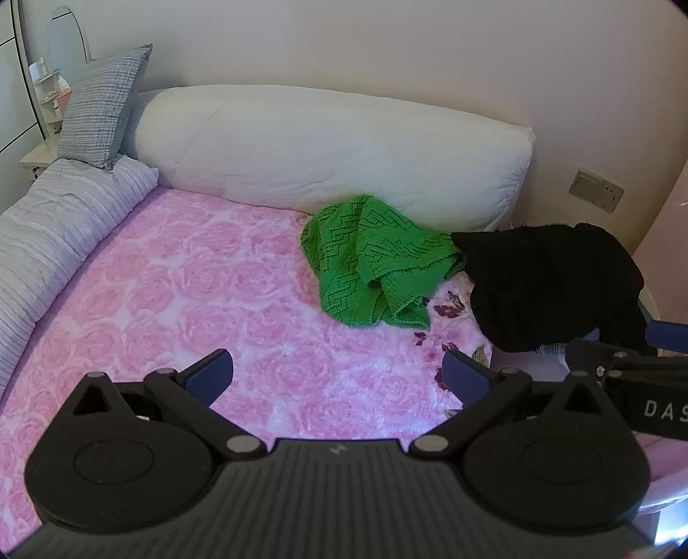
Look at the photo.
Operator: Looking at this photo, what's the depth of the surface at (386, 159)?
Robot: Approx. 65.2 cm.
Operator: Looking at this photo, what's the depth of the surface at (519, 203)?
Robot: Approx. 81.8 cm.
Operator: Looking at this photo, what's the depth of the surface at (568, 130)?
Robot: Approx. 60.5 cm.
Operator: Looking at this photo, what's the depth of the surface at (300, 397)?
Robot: Approx. 51.6 cm.
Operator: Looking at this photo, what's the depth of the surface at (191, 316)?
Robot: Approx. 61.9 cm.
